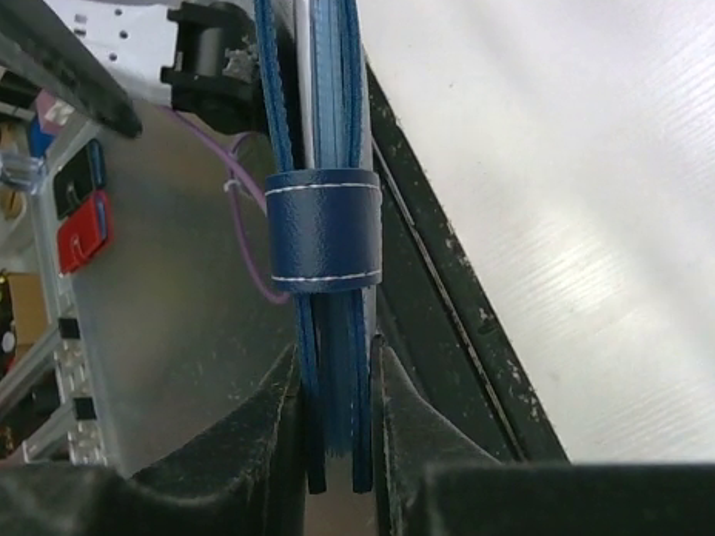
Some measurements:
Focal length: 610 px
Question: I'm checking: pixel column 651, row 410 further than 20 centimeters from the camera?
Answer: Yes.

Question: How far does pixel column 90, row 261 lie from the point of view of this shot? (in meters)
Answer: Looks like 0.818 meters.

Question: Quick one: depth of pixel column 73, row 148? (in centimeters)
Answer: The camera is 89.3 centimeters from pixel column 73, row 148.

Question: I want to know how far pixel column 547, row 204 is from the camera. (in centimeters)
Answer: It's roughly 41.5 centimeters from the lens.

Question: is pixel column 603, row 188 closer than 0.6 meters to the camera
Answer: Yes.

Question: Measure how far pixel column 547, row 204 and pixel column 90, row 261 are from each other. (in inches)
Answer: Around 25.1 inches.

